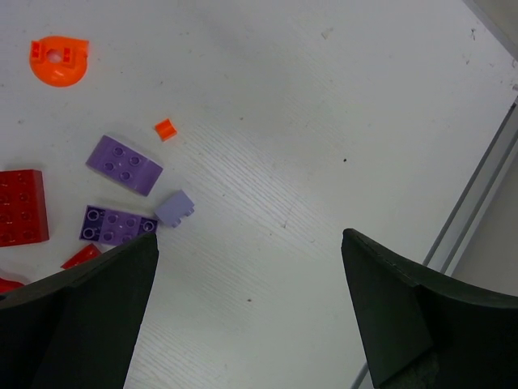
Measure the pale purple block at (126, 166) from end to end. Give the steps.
True size ≈ 6.2 cm
Endpoints: (94, 149), (155, 182)
Size in pixels = √((155 − 94)² + (182 − 149)²) = 69 px
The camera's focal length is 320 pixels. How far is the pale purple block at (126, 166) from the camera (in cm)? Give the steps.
Distance from the camera = focal length × true size ÷ size in pixels = 320 × 6.2 ÷ 69 = 28.8 cm
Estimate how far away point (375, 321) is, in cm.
10.5
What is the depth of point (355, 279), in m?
0.127
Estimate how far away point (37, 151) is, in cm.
28.8
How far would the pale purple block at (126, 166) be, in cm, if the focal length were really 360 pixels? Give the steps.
Distance from the camera = focal length × true size ÷ size in pixels = 360 × 6.2 ÷ 69 = 32.3 cm
